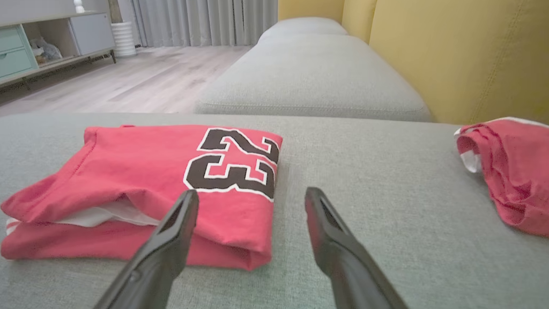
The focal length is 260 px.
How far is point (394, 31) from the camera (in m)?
0.938
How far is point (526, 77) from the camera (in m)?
0.419
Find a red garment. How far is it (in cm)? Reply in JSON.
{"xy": [136, 164], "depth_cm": 23.3}
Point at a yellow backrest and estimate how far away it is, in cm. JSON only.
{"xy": [480, 32], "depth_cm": 45.9}
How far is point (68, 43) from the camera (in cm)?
227.2
